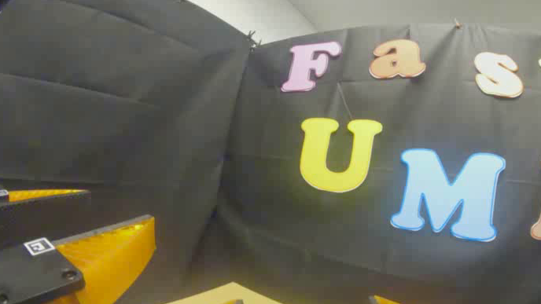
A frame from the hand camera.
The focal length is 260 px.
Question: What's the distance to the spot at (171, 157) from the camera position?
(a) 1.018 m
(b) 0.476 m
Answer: (a)

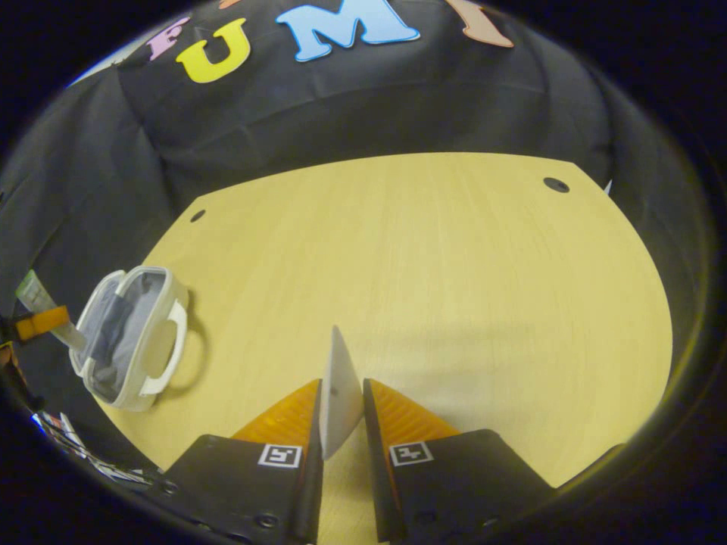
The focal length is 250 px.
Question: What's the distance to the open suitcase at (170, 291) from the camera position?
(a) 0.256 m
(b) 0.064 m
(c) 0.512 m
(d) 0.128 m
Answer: (a)

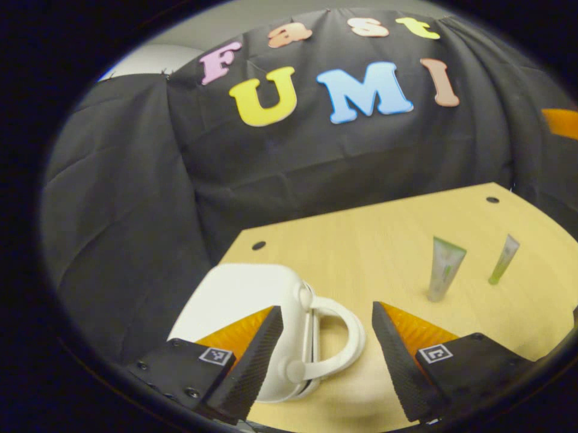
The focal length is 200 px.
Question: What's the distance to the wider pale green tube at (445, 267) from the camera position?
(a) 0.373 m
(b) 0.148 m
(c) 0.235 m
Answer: (c)

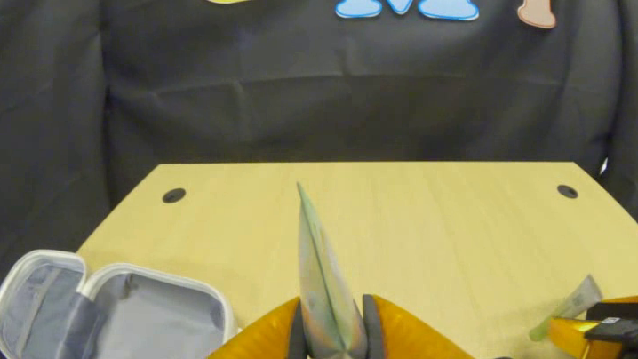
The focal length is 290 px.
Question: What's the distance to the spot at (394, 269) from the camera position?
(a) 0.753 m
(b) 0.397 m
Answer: (b)

